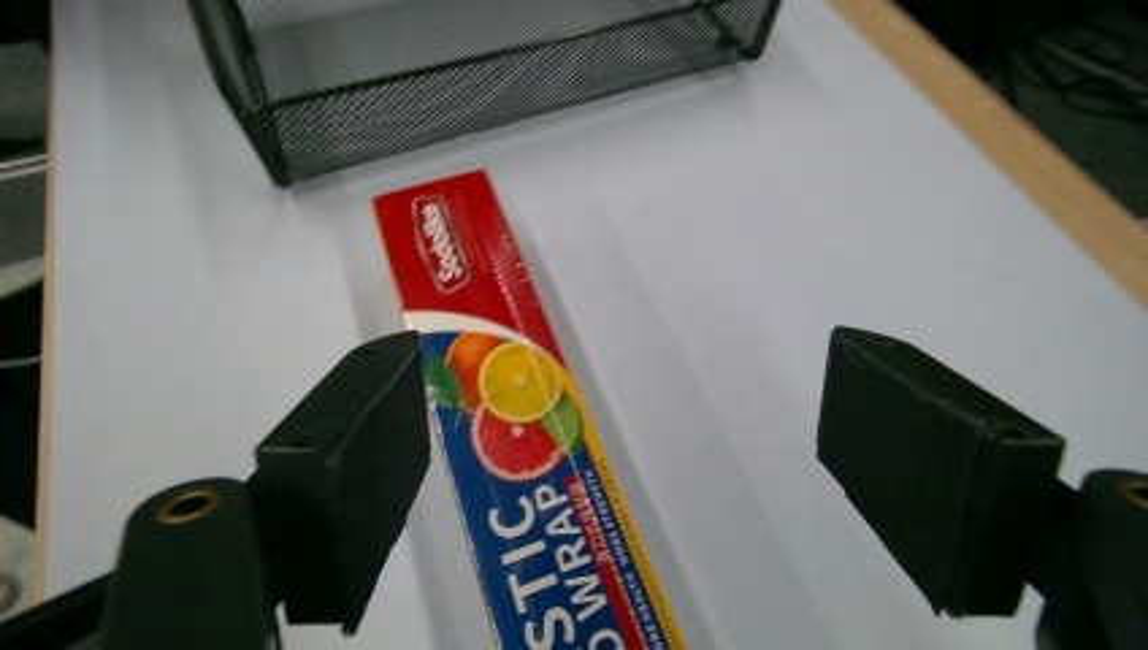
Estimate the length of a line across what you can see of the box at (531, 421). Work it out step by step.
Physical size: about 5.0 cm
Opposite edges: (445, 456), (583, 401)
Apparent size = sqrt((583 - 445)^2 + (456 - 401)^2) = 149 px
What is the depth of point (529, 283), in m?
0.229
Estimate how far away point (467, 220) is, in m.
0.245
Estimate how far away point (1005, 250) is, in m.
0.322
